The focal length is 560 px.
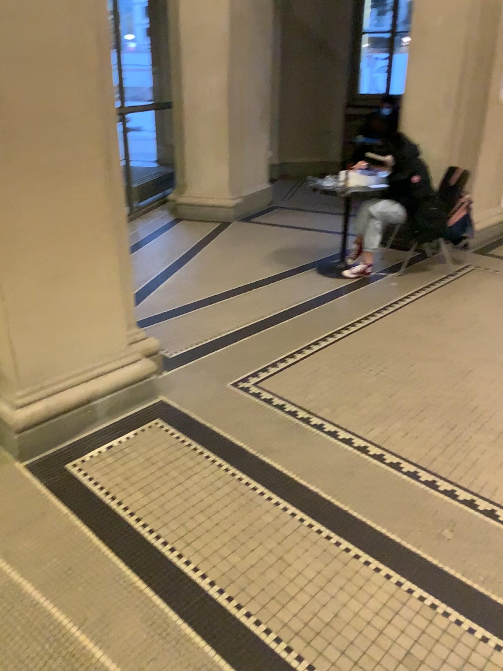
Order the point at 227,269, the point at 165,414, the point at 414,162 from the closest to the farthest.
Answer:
the point at 165,414 → the point at 414,162 → the point at 227,269

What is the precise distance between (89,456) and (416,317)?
7.81ft

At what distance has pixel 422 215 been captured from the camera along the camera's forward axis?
437 centimetres

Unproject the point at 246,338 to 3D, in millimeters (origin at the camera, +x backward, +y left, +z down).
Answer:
(-3449, 26, 62)

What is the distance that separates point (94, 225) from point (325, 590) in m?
1.67

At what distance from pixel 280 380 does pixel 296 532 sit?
110cm

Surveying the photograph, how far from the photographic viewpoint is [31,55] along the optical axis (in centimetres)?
197

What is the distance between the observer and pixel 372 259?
470 centimetres

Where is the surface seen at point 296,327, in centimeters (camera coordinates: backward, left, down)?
(-360, -30, 0)

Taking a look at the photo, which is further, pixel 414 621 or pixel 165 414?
pixel 165 414

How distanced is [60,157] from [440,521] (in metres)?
1.98

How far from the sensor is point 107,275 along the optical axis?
2492 mm

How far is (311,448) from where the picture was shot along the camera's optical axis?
243 centimetres

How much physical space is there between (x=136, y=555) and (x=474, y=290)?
336cm

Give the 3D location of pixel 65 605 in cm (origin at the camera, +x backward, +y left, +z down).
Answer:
(-169, 56, 84)

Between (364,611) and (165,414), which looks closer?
(364,611)

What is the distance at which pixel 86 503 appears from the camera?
2096 millimetres

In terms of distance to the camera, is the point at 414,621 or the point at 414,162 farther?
the point at 414,162

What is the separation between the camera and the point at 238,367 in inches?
122

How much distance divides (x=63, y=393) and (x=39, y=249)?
0.64 m

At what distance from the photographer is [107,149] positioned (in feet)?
7.62

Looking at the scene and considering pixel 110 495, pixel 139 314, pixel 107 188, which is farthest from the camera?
pixel 139 314

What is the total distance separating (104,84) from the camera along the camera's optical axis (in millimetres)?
2229
